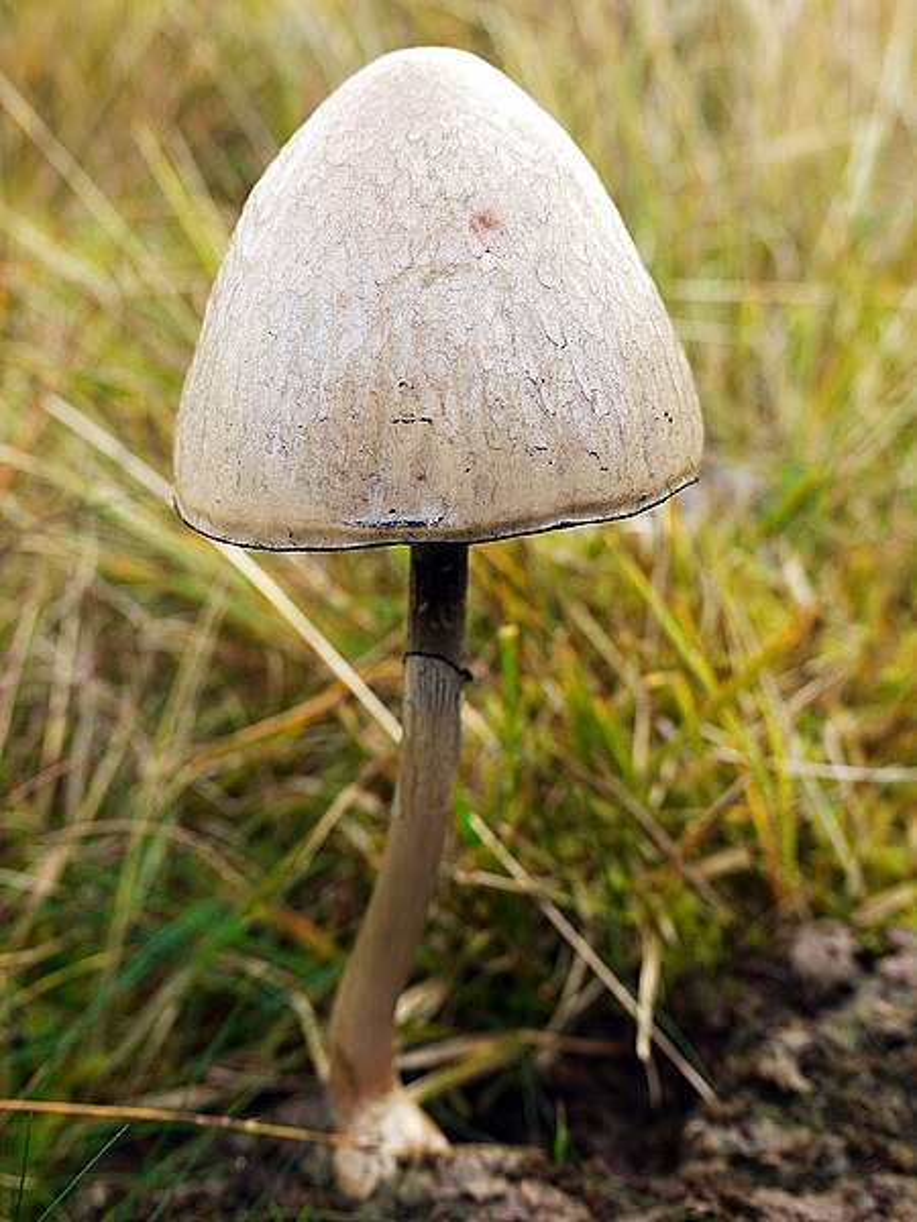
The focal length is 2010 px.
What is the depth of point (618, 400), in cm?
14.9
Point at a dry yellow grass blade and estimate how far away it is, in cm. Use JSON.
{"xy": [589, 956], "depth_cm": 19.7}
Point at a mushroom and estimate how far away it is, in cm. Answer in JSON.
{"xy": [428, 422], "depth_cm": 14.4}
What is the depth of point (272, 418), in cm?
14.8
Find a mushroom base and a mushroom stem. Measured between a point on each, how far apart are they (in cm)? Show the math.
Mushroom base: at (384, 1141), depth ~ 18.9 cm
Mushroom stem: at (402, 880), depth ~ 17.8 cm
Gap across the image ~ 2.6 cm
Depth gap = 18.9 - 17.8 = 1.1 cm
Total distance = sqrt(gap across the image**2 + depth gap**2) = sqrt(2.6**2 + 1.1**2) = 2.8 cm
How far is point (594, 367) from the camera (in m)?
0.148
